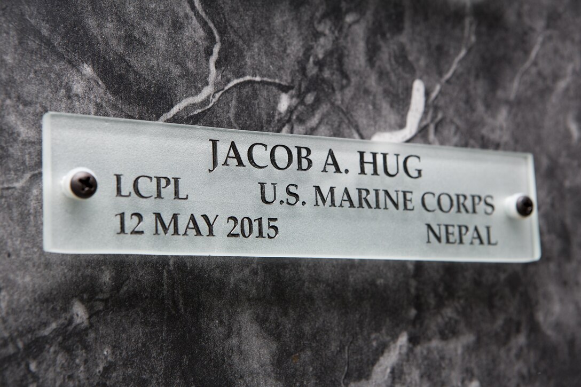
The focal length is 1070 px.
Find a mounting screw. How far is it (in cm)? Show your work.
Pixel: (79, 183)
Edges: (62, 184), (96, 182)
Size in pixels = √((96 − 62)² + (184 − 182)²) = 34 px
True size ≈ 1.0 cm
Distance from the camera = focal length × true size / size in pixels = 1070 × 1.0 / 34 = 31.5 cm
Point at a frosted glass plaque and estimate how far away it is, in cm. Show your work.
Pixel: (279, 196)
Edges: (46, 182), (534, 210)
Size in pixels = √((534 − 46)² + (210 − 182)²) = 489 px
True size ≈ 15.5 cm
Distance from the camera = focal length × true size / size in pixels = 1070 × 15.5 / 489 = 33.9 cm
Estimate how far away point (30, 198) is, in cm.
32.1
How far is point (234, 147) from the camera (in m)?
0.335
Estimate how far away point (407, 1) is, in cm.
39.1
